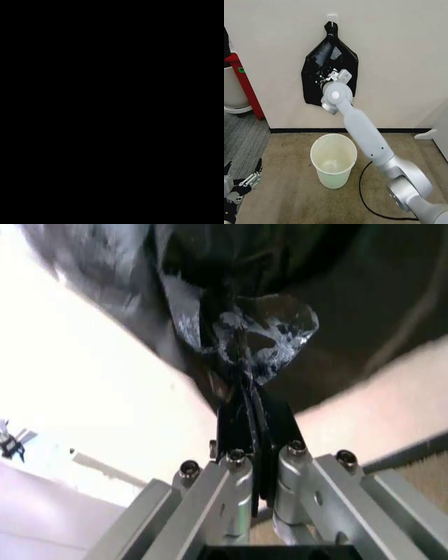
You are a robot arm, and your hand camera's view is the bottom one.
How far from the camera would you say the point at <67, 420> is?
Answer: It's 40.7cm away.
Quick sanity check: the point at <24, 380> more than 21cm out from the camera? (yes/no)
Answer: yes
Depth comparison between the point at <95, 436> and the point at <94, 366>: which is farther?
Answer: The point at <95, 436> lies farther out.
How long would a straight line from the point at <95, 436> to the point at <67, 420> be?
Answer: It's about 5.1cm.
dist the point at <24, 380> to the point at <53, 366>?
Answer: I get 6.2cm.
how far is the point at <94, 366> from the point at <408, 417> in real life
Answer: Roughly 51.9cm in a straight line.
For my depth test, please say which of the point at <408, 417> and the point at <53, 366> is the farther object.
Answer: Probably the point at <408, 417>.
